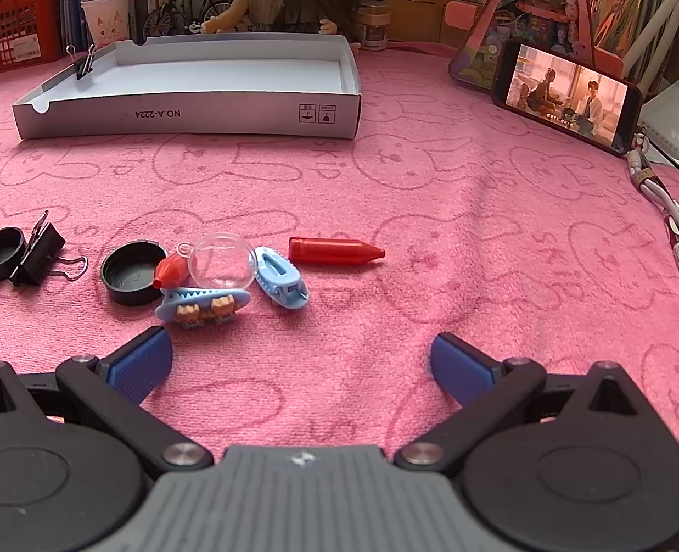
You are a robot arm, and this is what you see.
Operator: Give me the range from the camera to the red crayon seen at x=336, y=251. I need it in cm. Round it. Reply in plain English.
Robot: It's about 19 centimetres away.
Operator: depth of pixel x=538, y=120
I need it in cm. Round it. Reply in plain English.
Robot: Looks like 38 centimetres.
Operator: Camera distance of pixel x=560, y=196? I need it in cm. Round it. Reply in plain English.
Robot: I'd estimate 27 centimetres.
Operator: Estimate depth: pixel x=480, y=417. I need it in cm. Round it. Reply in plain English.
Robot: 7 centimetres or so.
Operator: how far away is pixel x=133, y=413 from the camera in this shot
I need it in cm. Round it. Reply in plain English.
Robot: It's 7 centimetres away.
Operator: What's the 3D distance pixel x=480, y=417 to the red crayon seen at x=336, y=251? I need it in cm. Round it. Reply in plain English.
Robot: About 13 centimetres, straight-line.
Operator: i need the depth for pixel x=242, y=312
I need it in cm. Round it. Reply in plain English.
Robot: The depth is 17 centimetres.
